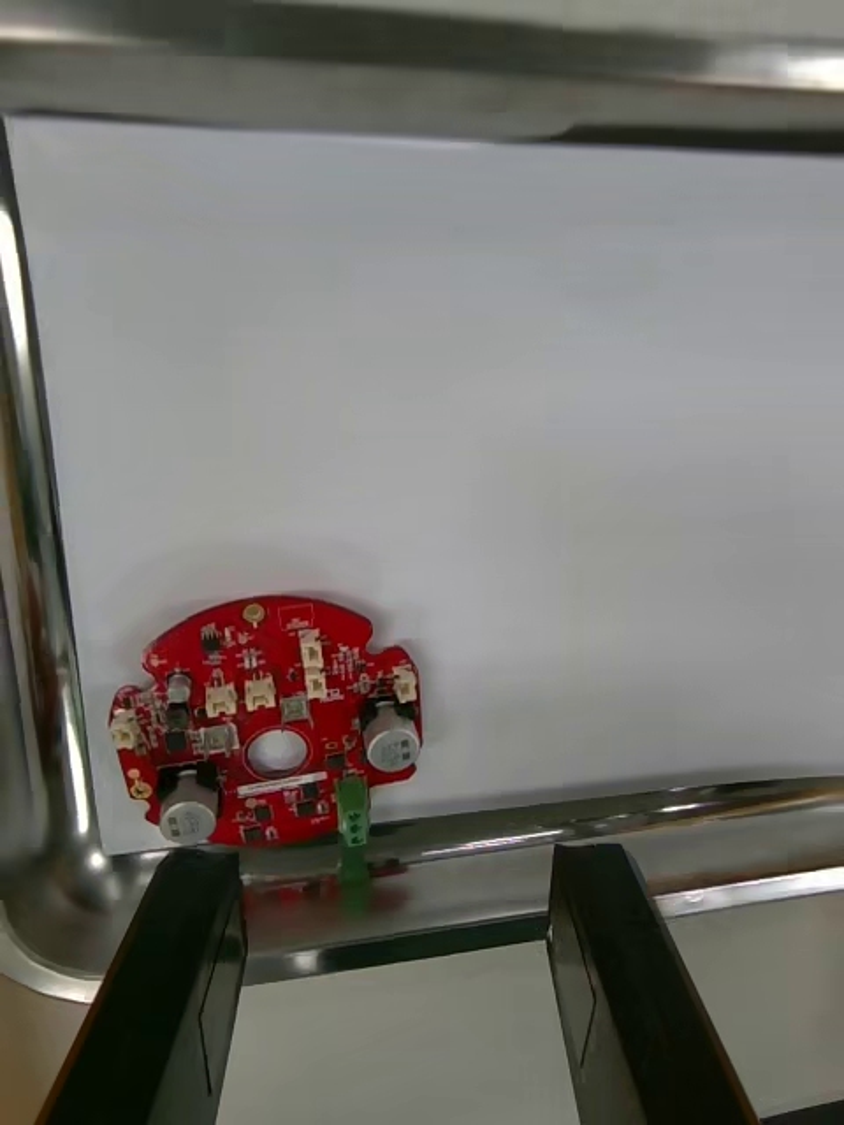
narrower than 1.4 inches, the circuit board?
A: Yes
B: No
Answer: B
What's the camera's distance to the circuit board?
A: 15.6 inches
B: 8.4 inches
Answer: B
